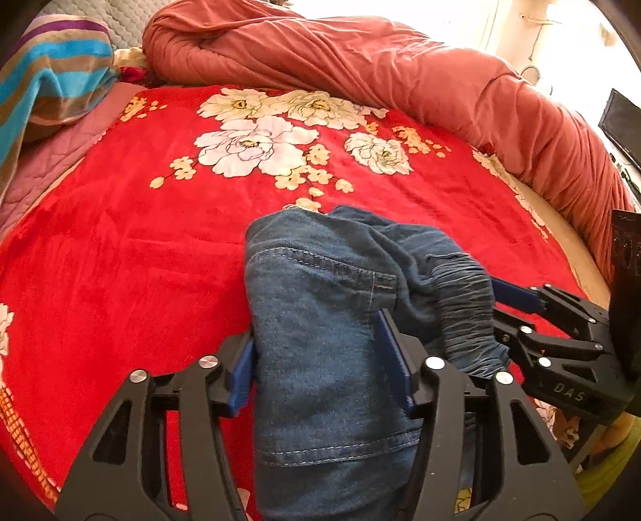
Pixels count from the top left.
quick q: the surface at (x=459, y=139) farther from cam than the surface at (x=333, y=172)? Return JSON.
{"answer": true}

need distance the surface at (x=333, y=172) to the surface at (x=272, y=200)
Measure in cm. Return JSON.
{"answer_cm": 8.9}

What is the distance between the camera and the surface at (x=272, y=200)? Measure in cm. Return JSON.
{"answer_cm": 22.6}

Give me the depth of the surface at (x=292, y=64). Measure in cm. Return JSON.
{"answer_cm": 40.4}

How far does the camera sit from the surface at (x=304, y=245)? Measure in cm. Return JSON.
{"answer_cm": 13.4}

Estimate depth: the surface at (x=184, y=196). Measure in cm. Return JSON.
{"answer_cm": 21.0}

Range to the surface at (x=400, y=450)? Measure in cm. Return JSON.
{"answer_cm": 7.9}

